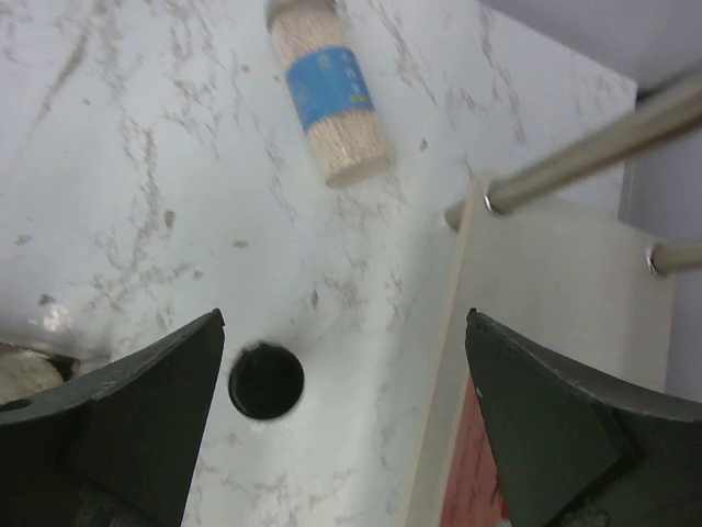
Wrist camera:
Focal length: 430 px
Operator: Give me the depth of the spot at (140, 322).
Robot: 31.2 cm
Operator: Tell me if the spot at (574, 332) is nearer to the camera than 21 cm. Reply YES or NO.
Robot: NO
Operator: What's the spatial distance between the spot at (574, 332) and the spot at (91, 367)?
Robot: 35.7 cm
